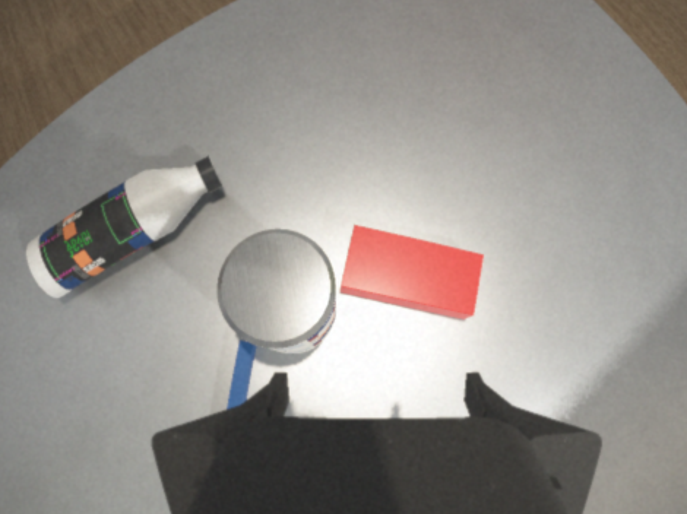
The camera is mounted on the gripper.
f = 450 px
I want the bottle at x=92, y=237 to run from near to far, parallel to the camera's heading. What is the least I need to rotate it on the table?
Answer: around 61°
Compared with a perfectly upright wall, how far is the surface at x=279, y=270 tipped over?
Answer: around 90°
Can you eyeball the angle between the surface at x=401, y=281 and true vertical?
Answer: around 90°
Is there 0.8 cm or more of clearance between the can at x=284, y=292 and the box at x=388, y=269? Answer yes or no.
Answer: no
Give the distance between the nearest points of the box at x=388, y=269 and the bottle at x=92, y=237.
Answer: around 11.6 cm
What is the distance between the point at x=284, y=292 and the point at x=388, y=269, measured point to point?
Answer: around 11.2 cm
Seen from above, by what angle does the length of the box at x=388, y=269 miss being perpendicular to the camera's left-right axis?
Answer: around 80°
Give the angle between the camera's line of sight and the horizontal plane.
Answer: around 76°
